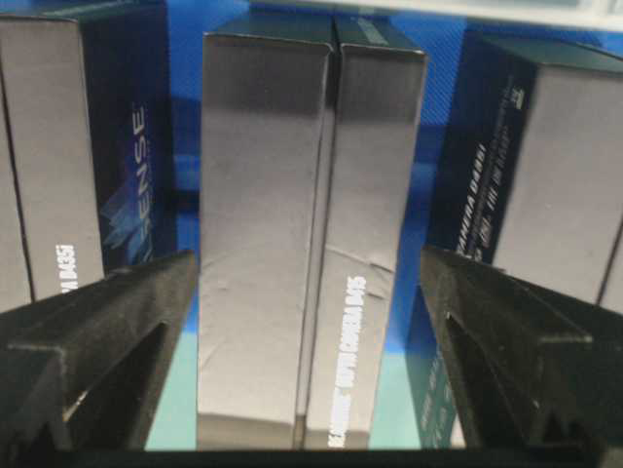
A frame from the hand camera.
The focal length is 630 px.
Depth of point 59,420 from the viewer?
Measured from the camera, point 59,420 is 9.5 centimetres away.
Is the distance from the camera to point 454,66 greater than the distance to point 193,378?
no
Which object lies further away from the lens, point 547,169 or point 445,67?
In this photo, of point 547,169 and point 445,67, the more distant one is point 445,67.
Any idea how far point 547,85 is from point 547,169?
Point 547,85 and point 547,169 are 2.1 centimetres apart.
